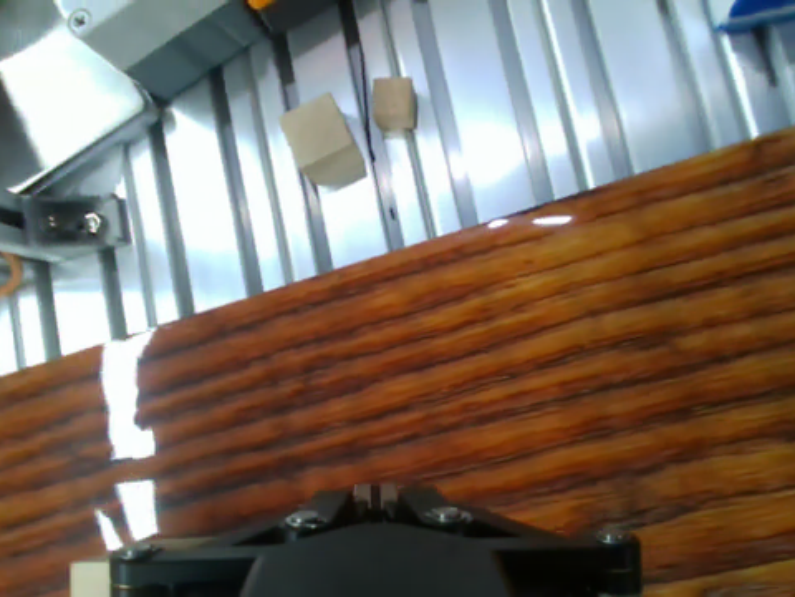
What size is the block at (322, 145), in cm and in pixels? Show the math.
Physical size ≈ 4.6 cm
Opposite edges: (303, 104), (342, 185)
Size in pixels = √((342 - 303)² + (185 - 104)²) = 90 px
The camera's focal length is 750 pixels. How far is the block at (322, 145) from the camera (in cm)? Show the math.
Depth = focal length · physical size / size in pixels = 750 · 4.6 / 90 = 38.3 cm
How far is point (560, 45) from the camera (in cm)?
38.8
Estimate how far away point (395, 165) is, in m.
0.40
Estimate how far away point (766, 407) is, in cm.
35.1
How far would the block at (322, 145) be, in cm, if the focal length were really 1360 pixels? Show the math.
Depth = focal length · physical size / size in pixels = 1360 · 4.6 / 90 = 69.5 cm
